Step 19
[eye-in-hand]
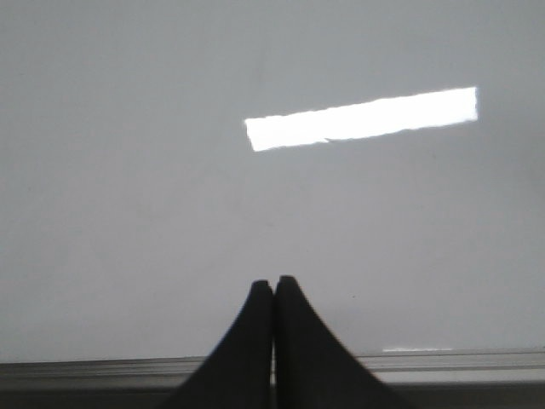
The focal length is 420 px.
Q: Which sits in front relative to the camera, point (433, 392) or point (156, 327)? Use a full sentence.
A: Comparing point (433, 392) with point (156, 327), the nearer to the camera is point (433, 392).
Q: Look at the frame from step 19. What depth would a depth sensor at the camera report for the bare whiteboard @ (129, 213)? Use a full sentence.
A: The distance between the lens and the bare whiteboard @ (129, 213) is 318mm.
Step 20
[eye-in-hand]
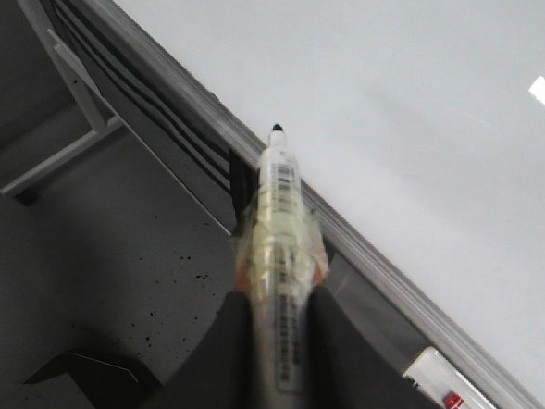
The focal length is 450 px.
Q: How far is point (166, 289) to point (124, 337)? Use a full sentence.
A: The direct distance between point (166, 289) and point (124, 337) works out to 148mm.
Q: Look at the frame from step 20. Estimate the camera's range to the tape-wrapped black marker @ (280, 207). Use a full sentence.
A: The depth of the tape-wrapped black marker @ (280, 207) is 130mm.
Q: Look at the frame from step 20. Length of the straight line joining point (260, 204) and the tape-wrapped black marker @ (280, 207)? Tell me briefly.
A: Straight-line distance, point (260, 204) to the tape-wrapped black marker @ (280, 207): 7mm.
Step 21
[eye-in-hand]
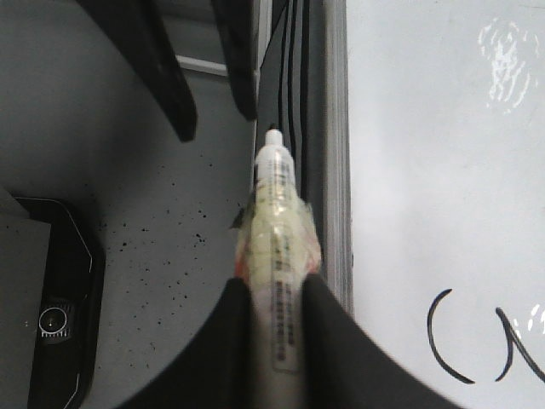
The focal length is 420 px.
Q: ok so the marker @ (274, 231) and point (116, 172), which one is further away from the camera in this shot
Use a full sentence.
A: Of the marker @ (274, 231) and point (116, 172), the more distant from the viewpoint is point (116, 172).
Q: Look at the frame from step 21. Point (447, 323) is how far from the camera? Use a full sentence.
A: The scene depth at point (447, 323) is 243mm.
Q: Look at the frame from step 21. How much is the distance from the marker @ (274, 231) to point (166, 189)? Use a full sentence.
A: The actual distance between the marker @ (274, 231) and point (166, 189) is close to 1065mm.
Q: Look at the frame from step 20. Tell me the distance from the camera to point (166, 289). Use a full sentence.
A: Seen from the camera, point (166, 289) lies at a depth of 1161mm.
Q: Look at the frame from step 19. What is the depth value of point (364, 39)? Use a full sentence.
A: Relative to the camera, point (364, 39) sits at a depth of 329mm.
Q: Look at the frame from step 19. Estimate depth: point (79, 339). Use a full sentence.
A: Seen from the camera, point (79, 339) lies at a depth of 295mm.
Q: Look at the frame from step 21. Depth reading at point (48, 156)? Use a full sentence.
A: Point (48, 156) has a depth from the camera of 1084mm.
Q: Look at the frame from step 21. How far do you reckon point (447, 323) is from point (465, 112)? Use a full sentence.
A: From point (447, 323) to point (465, 112) it is 131mm.
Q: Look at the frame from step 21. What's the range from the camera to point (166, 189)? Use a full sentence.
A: In camera coordinates, point (166, 189) has a depth of 1139mm.
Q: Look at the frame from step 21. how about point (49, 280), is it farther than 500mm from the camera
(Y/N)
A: Y
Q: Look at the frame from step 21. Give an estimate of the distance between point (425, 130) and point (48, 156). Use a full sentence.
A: Taking depth into account, point (425, 130) and point (48, 156) are 1059mm apart.
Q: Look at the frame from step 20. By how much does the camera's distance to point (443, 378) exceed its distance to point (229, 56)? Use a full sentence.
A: Along the depth axis, point (443, 378) lies beyond point (229, 56) by 87mm.
